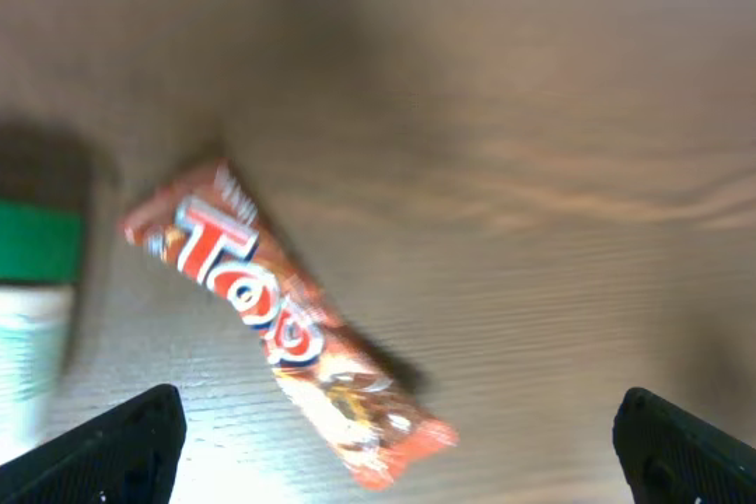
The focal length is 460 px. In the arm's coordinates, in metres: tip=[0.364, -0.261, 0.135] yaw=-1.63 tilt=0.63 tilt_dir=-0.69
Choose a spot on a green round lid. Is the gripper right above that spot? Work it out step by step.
Green round lid: at (16, 240)
Going straight down, the gripper lands at: (288, 335)
Offset right in the image ≈ -0.092 m
Offset up in the image ≈ 0.039 m
Image right, in the arm's axes = (cos(yaw), sin(yaw)) = (cos(-1.63), sin(-1.63)) = (-0.059, -0.998)
Image up, in the arm's axes = (-sin(yaw), cos(yaw)) = (0.998, -0.059)
Move = offset right × image right + offset up × image up = -0.092 × (-0.059, -0.998) + 0.039 × (0.998, -0.059) = (0.044, 0.090) m
New position = tip + move = (0.364, -0.261) + (0.044, 0.090) = (0.408, -0.171) m
Distance to move = √(0.044² + 0.090²) = 0.100 m
Lined up (within 0.02 m)? 0.100 ≥ 0.02, so no
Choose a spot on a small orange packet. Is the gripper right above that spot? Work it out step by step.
Small orange packet: at (199, 226)
Going straight down, the gripper lands at: (288, 335)
Offset right in the image ≈ -0.039 m
Offset up in the image ≈ 0.048 m
Image right, in the arm's axes = (cos(yaw), sin(yaw)) = (cos(-1.63), sin(-1.63)) = (-0.059, -0.998)
Image up, in the arm's axes = (-sin(yaw), cos(yaw)) = (0.998, -0.059)
Move = offset right × image right + offset up × image up = -0.039 × (-0.059, -0.998) + 0.048 × (0.998, -0.059) = (0.050, 0.036) m
New position = tip + move = (0.364, -0.261) + (0.050, 0.036) = (0.414, -0.225) m
Distance to move = √(0.050² + 0.036²) = 0.062 m
Lined up (within 0.02 m)? 0.062 ≥ 0.02, so no
